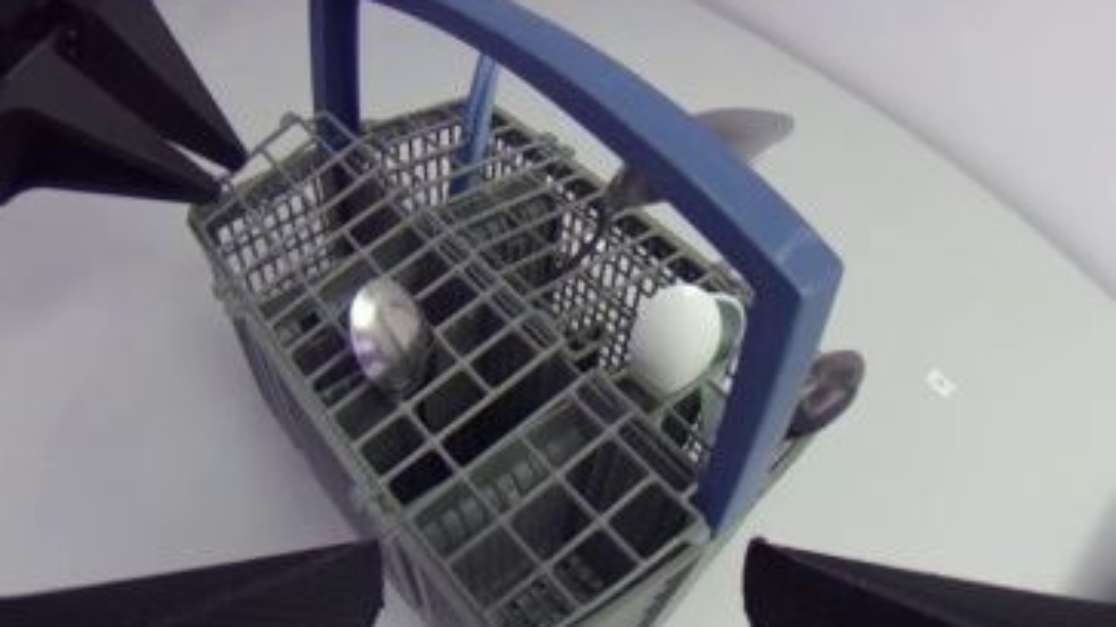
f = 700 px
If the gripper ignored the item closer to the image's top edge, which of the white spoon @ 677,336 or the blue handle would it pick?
The white spoon.
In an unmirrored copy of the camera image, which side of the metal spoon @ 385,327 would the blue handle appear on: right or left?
Right.
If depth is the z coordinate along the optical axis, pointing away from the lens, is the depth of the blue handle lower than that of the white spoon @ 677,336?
Yes.
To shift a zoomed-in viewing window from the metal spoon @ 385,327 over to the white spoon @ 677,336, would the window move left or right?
Right.
